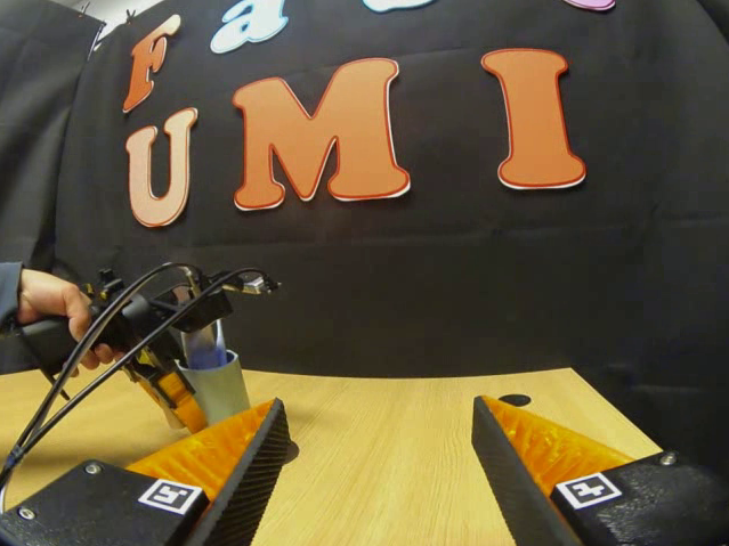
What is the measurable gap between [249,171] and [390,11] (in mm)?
475

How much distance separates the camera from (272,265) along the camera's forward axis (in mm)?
702

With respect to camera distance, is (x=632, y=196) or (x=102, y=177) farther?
(x=102, y=177)

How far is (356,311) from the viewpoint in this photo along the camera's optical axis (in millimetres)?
661

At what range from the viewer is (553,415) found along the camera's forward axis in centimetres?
41.3

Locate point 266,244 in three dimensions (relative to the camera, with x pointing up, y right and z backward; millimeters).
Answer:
(62, -193, -700)

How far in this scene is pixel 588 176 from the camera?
1.646 ft

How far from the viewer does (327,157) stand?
62.6cm

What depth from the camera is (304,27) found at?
61.0cm

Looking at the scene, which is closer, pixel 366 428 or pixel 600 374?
pixel 366 428

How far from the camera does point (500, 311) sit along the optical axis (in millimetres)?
587

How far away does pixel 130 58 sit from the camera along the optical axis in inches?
31.73

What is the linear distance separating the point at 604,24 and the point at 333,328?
880 mm

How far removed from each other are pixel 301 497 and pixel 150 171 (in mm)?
881

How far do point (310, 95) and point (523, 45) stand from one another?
418 millimetres

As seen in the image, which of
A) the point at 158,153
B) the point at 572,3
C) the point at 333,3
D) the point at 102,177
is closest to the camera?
the point at 572,3

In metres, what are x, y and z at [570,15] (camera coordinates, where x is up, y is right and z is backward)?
(0.559, 0.402, -0.450)

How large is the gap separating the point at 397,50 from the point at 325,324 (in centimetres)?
60.2

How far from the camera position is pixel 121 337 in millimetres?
292

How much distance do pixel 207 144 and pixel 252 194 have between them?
7.74 inches

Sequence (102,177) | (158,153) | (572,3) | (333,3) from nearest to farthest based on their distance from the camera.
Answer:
1. (572,3)
2. (333,3)
3. (158,153)
4. (102,177)

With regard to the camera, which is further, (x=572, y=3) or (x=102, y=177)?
(x=102, y=177)

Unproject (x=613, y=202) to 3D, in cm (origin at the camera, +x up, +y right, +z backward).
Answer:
(12.6, 41.2, -49.6)
